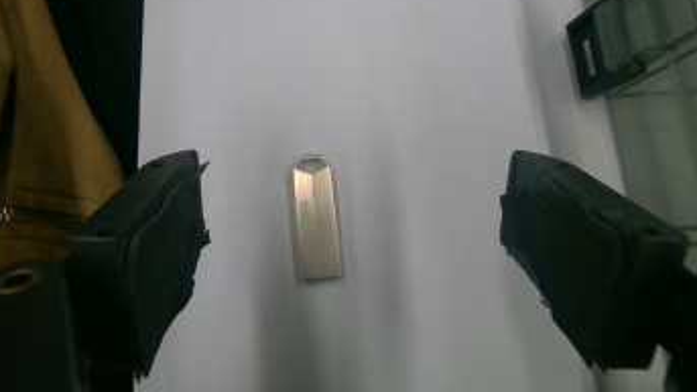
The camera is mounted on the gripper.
Operator: For my lab report, what is the width of the USB stick seen at (315, 218) (mm)?
Robot: 13 mm
Operator: how long is the USB stick seen at (315, 218) actually, not in the image
Measure in mm.
Robot: 39 mm
Operator: The bench seen at (395, 27) — depth (mm)?
Robot: 155 mm
